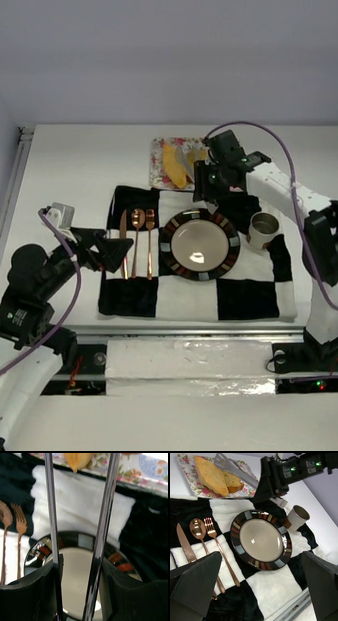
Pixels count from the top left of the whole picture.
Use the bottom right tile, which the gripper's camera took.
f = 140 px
the point at [218, 469] distance to camera:
48.0 centimetres
the floral tray at [196, 478] depth value:
49.4 centimetres
measured depth of the plate at [258, 565]:
39.0 centimetres
3D distance between the floral tray at [196, 478] and the plate at [258, 565]:
36.9 centimetres
the point at [331, 564] distance from viewpoint:
9.7 centimetres
the point at [222, 510]/the point at [259, 487] farther from lens:
the point at [222, 510]
line length the point at [331, 564] to the point at [222, 510]:
39.6 centimetres
the point at [273, 582] depth from viewpoint:
39.6 centimetres
